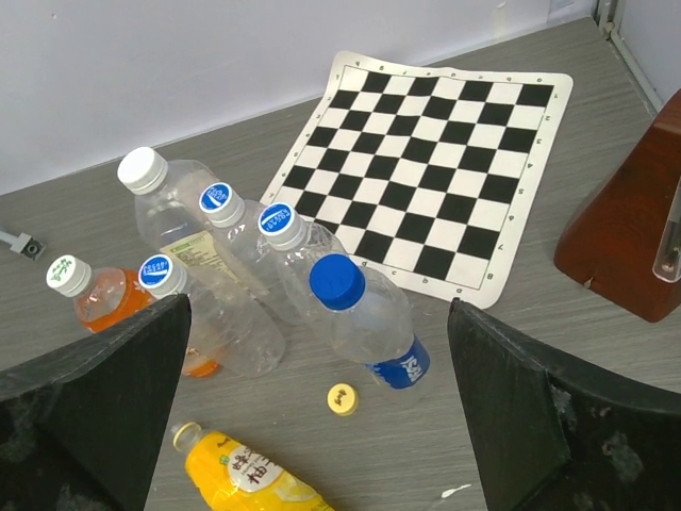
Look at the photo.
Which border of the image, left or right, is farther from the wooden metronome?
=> Left.
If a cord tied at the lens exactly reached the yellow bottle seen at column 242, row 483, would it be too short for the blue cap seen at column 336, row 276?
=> No.
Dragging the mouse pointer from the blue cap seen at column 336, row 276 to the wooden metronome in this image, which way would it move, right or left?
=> Right.
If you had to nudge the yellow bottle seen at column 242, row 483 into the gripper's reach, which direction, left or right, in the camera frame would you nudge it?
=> Right.
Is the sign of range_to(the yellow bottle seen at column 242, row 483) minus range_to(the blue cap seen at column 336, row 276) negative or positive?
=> Positive.
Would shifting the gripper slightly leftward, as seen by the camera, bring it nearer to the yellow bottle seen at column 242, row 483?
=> Yes.
